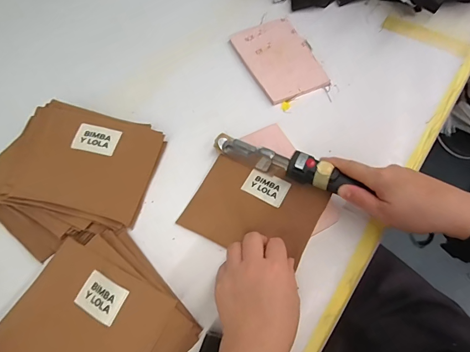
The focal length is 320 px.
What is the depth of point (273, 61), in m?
0.544
